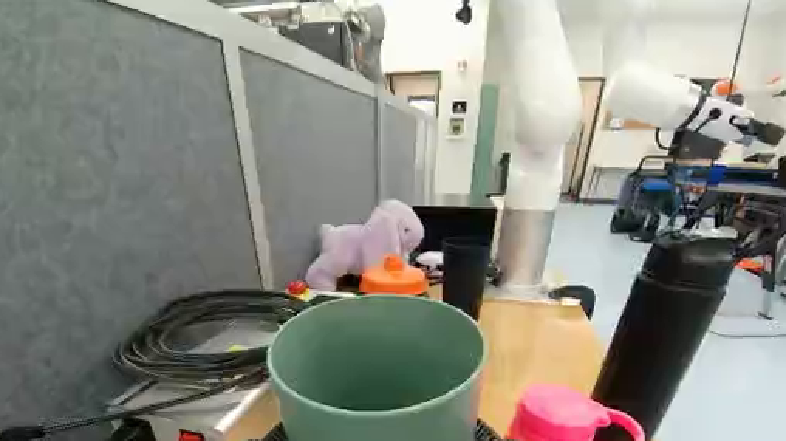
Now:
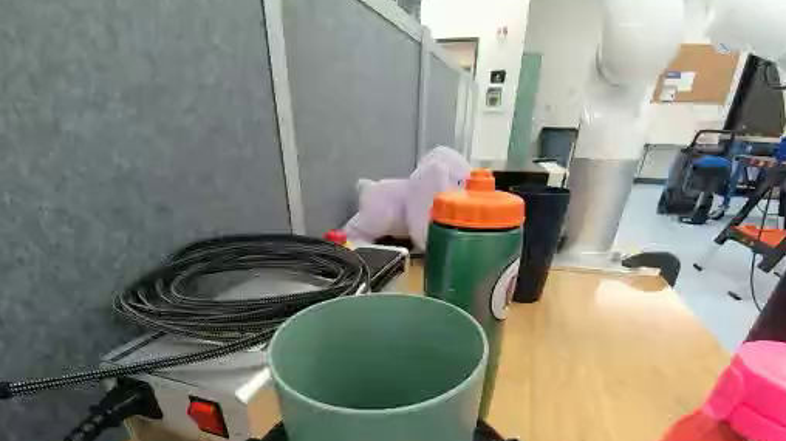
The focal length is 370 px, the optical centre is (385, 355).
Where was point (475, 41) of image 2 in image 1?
[437, 73]
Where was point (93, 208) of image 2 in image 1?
[96, 282]
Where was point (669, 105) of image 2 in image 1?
[617, 133]
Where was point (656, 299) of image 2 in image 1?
[574, 327]
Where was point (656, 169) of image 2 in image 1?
[608, 190]
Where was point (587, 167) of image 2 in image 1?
[514, 216]
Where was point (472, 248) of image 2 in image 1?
hidden
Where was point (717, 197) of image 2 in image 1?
[663, 216]
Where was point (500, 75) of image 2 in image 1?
[462, 105]
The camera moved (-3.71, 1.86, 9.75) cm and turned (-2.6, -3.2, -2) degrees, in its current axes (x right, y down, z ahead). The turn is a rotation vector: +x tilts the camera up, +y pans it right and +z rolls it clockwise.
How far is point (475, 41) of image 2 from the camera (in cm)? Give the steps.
In image 1: (437, 73)
Lens distortion: small
Corrected for the turn = (437, 73) rotated by (2.6, 3.2, 2) degrees = (471, 45)
Disparity in x = 471 − 475 = -4 px, too small to triangulate
Depth ≈ 469.5 cm
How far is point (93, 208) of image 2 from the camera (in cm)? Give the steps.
In image 1: (96, 282)
Lens distortion: small
Corrected for the turn = (96, 282) rotated by (2.6, 3.2, 2) degrees = (128, 258)
Disparity in y = 258 − 208 = 50 px
Pixels from centre = 258 − 355 = -97 px
Depth = (focal length × move down − pixels from centre × move ahead) ÷ disparity = (370 × 1.86 − (-97) × 9.75) ÷ 50 = (688.2 − (-945.75)) ÷ 50 = 1633.95 ÷ 50 = 32.7 cm
